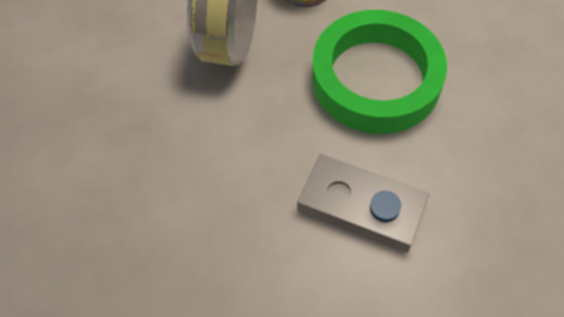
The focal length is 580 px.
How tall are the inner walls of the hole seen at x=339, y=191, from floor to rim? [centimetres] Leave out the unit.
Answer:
0.4
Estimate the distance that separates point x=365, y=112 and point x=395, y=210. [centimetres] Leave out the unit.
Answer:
8.0
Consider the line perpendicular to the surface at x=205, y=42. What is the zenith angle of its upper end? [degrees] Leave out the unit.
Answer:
80
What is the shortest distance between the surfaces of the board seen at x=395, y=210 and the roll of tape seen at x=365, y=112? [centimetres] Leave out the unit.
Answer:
3.8
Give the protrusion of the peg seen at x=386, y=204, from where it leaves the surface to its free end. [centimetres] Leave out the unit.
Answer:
0.7
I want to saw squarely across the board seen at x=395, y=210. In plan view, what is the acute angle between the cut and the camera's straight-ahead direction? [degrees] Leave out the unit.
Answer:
24
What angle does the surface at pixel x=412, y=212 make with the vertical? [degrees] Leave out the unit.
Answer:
90
